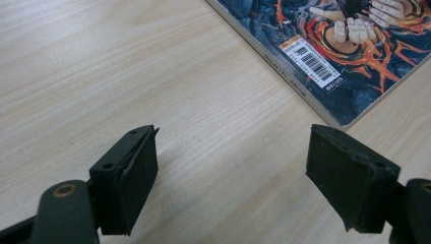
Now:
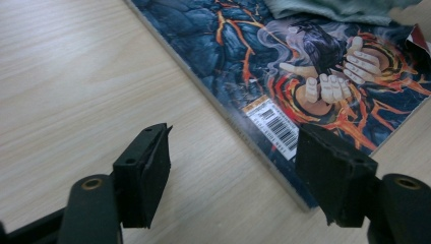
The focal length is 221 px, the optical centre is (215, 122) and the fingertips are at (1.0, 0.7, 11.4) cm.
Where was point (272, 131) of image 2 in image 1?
[306, 65]
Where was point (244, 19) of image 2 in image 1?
out of view
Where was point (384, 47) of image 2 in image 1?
out of view
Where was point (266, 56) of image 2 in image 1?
[297, 1]
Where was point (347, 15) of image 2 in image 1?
out of view
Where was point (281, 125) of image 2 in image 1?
[313, 60]
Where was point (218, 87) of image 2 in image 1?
[255, 28]
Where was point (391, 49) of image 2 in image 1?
out of view
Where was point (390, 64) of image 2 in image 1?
[414, 9]
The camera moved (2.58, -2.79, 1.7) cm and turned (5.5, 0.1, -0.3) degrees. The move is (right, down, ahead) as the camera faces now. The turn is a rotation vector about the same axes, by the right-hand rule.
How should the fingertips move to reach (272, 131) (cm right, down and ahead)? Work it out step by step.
Same point in image 1: (306, 65)
Lens distortion: small
With the camera's turn undone = (306, 65) rotated by (-5.5, -0.1, 0.3) degrees = (304, 88)
Disparity in y = 88 - 131 = -43 px
Pixels from centre = 88 - 122 = -34 px
Depth = (focal length * move down - pixels from centre * move ahead) / disparity = (221 * (-2.79) - (-34) * 1.7) / (-43) = (-616.59 - (-57.8)) / (-43) = -558.79 / (-43) = 13.0 cm
Right of the camera = (x - centre x) * depth / focal length = (272 - 215) * 13.0 / 221 = 3.4 cm
Down from the camera = (y - centre y) * depth / focal length = (131 - 122) * 13.0 / 221 = 0.5 cm
From the fingertips = (right, down, depth) - fingertips = (3.4, 0.5, 13.0) - (1.0, 0.7, 11.4) = (2.4, -0.2, 1.6) cm
Between the fingers? no
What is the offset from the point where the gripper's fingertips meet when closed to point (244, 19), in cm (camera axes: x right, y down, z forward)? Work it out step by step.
Same point in image 1: out of view, so can't triangulate
Depth by eye ~ 17.6 cm
Right of the camera = (x - centre x) * depth / focal length = (244 - 215) * 17.6 / 221 = 2.3 cm
Down from the camera = (y - centre y) * depth / focal length = (19 - 122) * 17.6 / 221 = -8.2 cm
From the fingertips = (right, down, depth) - fingertips = (2.3, -8.2, 17.6) - (1.0, 0.7, 11.4) = (1.3, -8.9, 6.2) cm
Between the fingers? no
